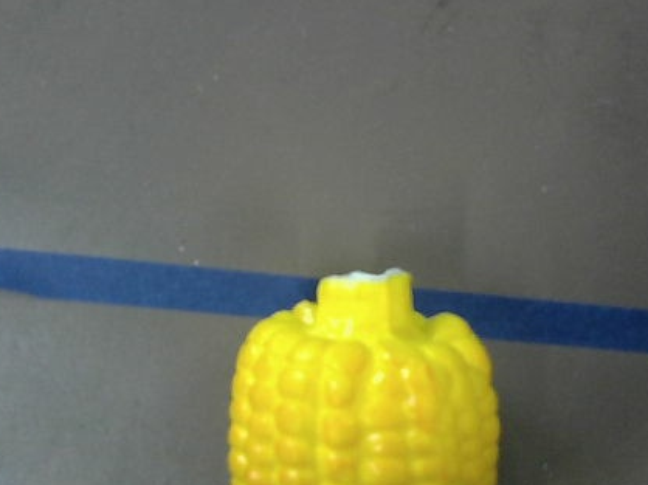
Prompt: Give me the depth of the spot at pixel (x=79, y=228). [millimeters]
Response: 152 millimeters

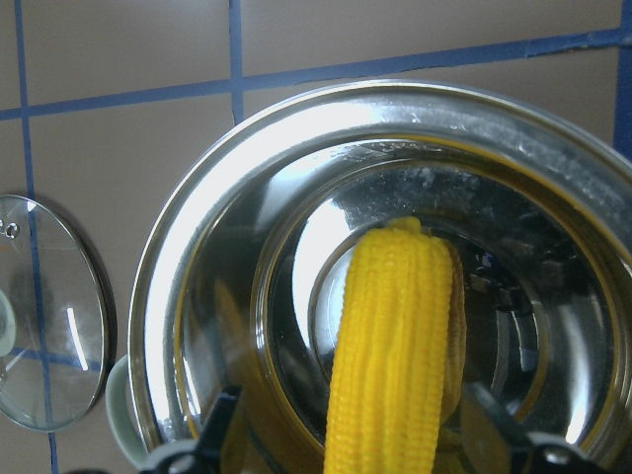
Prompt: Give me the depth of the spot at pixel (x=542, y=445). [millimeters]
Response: 113 millimeters

